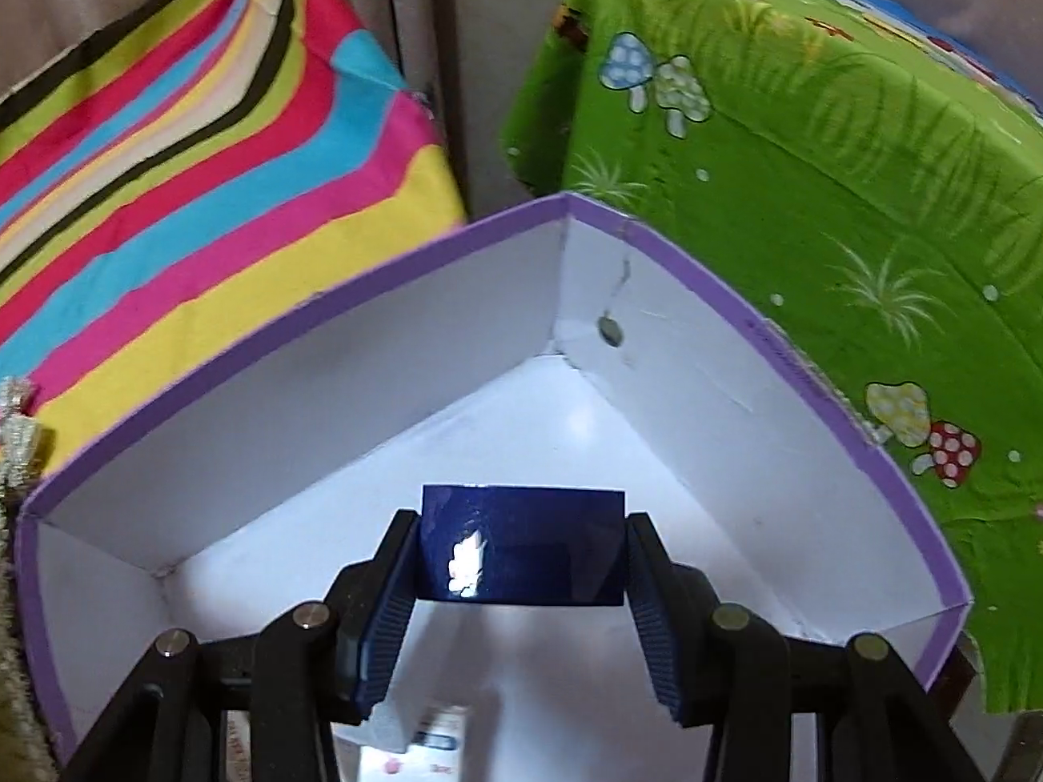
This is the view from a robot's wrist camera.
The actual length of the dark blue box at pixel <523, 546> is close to 4.7 cm.
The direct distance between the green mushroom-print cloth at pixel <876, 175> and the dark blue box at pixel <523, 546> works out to 28.9 cm.
